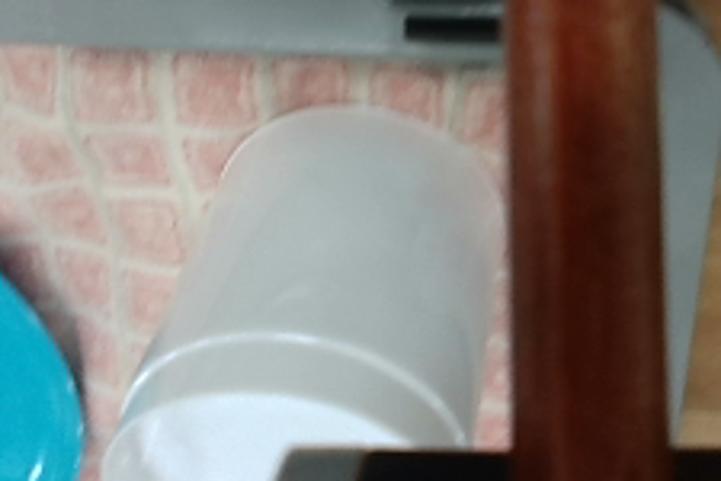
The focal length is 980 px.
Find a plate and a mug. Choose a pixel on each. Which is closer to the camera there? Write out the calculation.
Plate: pixel (4, 415), depth ≈ 28.0 cm
Mug: pixel (315, 312), depth ≈ 17.5 cm
Depths: 17.5 < 28.0
Answer: mug
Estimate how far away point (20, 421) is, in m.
0.281
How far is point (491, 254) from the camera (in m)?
0.225
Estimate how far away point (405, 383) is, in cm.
17.1
